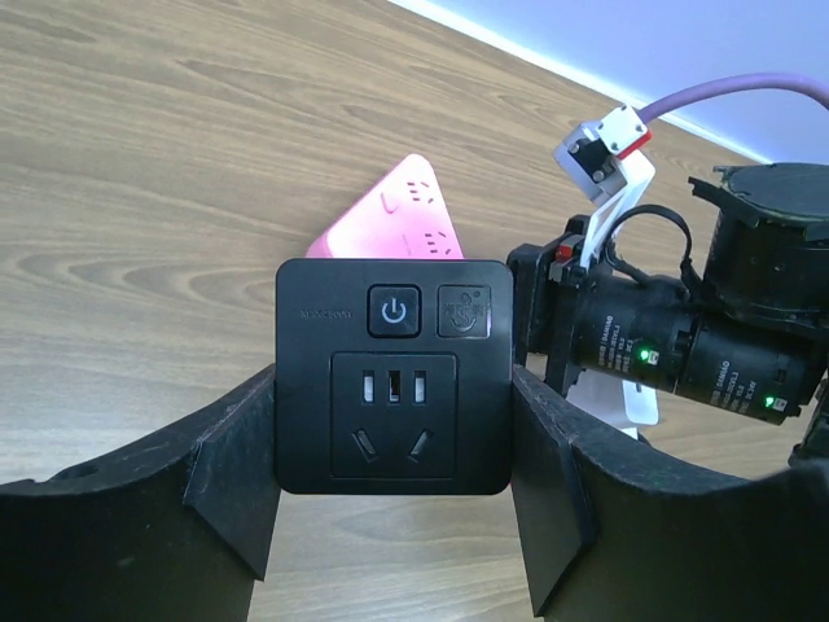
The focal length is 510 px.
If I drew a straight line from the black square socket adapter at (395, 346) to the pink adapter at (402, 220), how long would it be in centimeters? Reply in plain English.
Close to 23.9 centimetres.
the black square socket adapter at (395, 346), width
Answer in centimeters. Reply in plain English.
About 5.8 centimetres across.
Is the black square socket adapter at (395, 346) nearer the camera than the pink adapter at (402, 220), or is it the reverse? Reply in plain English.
The black square socket adapter is nearer.
